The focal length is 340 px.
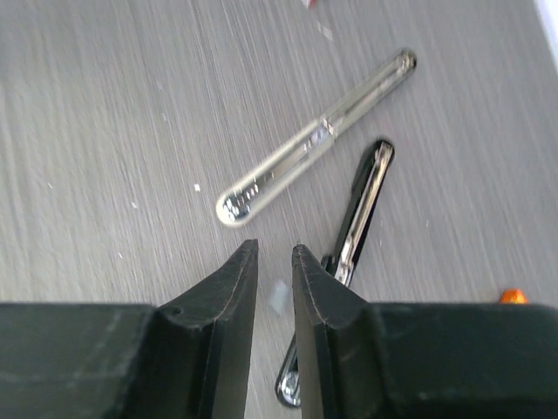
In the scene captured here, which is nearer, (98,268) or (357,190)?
(98,268)

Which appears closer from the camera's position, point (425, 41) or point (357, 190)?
point (357, 190)

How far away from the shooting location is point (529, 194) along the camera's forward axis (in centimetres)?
42.7

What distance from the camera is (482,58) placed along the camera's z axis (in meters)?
0.44

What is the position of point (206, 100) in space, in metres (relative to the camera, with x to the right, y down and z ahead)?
(-0.078, -0.114, 0.360)

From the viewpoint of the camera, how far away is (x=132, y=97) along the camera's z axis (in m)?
0.34

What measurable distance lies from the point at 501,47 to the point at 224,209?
42.9cm

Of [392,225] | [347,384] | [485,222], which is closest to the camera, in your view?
[347,384]

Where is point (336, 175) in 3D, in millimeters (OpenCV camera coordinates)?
(62, -37, 377)

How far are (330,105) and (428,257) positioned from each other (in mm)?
205

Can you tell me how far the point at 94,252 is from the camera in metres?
0.32

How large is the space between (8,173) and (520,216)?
1.838 ft

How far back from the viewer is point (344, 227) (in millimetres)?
360

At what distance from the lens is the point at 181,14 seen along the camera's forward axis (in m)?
0.37

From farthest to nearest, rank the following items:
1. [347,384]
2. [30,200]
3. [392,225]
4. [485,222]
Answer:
[485,222]
[392,225]
[30,200]
[347,384]

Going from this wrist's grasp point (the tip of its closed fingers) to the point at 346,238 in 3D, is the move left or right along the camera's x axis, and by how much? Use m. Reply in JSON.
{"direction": "right", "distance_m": 0.070}

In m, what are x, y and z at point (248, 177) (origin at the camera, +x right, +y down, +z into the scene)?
(-0.033, -0.033, 0.355)

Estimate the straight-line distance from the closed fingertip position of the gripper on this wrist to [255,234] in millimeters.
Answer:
202

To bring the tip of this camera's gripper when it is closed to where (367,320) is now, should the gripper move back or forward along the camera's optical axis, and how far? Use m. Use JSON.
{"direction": "back", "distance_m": 0.110}

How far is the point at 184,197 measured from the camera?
0.34 metres

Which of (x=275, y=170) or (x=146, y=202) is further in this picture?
(x=275, y=170)

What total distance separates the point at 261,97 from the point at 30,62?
0.750 ft

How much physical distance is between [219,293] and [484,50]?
513 mm

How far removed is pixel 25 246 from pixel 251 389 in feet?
0.81

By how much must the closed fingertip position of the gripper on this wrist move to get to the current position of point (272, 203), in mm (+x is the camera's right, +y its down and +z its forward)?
(-5, -24, 209)

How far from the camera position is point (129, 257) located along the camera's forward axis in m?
0.32

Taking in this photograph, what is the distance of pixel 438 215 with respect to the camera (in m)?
0.40
